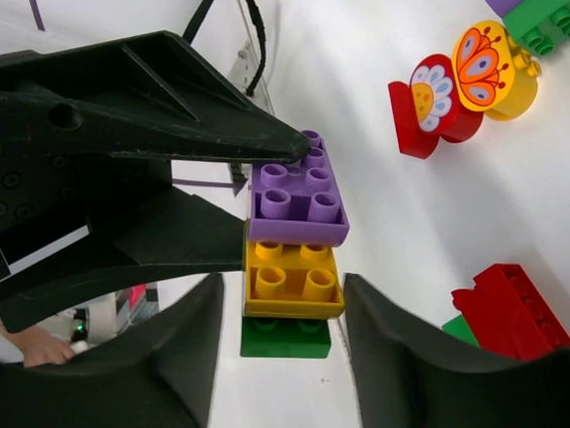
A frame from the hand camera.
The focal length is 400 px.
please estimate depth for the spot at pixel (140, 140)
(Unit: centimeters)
I'd say 13.3 centimeters.
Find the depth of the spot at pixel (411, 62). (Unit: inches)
I'd say 14.0 inches.
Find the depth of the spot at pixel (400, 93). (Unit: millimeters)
322 millimeters.
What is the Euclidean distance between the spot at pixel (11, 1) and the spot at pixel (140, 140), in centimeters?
About 77.6 centimeters, straight-line.
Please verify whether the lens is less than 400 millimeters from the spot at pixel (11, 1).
No
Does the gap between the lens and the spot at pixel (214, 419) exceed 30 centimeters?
Yes
